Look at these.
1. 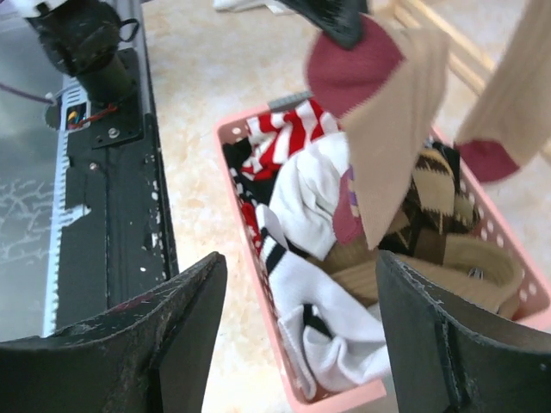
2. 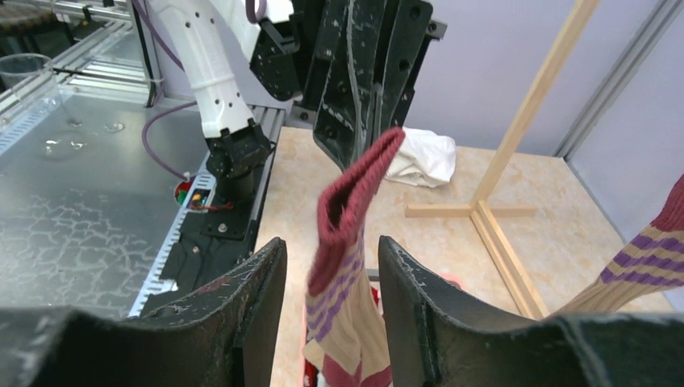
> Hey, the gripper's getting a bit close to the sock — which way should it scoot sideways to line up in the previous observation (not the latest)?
right
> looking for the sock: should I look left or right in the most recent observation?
right
